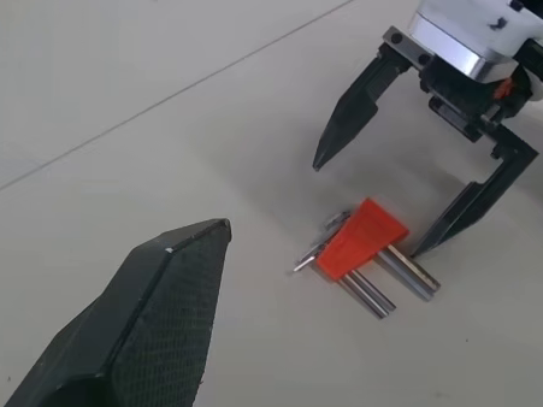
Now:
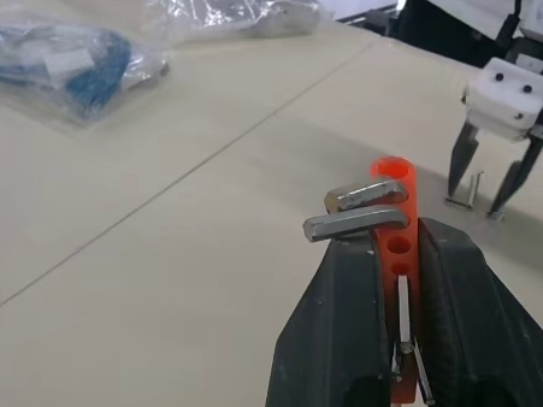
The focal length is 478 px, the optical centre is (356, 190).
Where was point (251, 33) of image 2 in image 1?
out of view
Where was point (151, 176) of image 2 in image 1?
[320, 1]
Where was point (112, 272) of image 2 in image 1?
[284, 66]
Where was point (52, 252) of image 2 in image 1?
[243, 48]
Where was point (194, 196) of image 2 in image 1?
[353, 20]
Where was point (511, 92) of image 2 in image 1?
moved
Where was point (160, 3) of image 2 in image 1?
out of view
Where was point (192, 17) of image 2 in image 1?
out of view
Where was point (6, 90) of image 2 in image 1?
out of view
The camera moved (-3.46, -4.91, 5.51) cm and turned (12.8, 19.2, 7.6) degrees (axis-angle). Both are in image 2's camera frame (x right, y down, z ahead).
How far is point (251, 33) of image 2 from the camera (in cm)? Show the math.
Match in image 1: out of view, so can't triangulate
Depth ~ 65.0 cm
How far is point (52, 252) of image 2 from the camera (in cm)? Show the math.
Match in image 1: (243, 48)
Lens distortion: too large to triangulate
Depth ~ 28.3 cm
